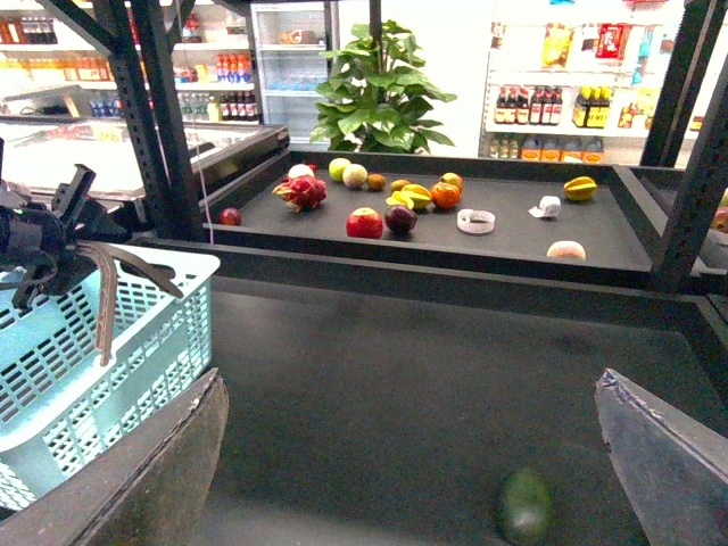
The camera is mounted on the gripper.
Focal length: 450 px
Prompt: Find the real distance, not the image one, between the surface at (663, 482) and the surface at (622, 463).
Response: The 3D distance between the surface at (663, 482) and the surface at (622, 463) comes to 0.011m.

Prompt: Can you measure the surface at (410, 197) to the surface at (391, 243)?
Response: The distance separating the surface at (410, 197) and the surface at (391, 243) is roughly 0.351m.

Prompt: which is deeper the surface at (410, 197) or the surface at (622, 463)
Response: Looking at the surface at (410, 197) and the surface at (622, 463), the one further back is the surface at (410, 197).

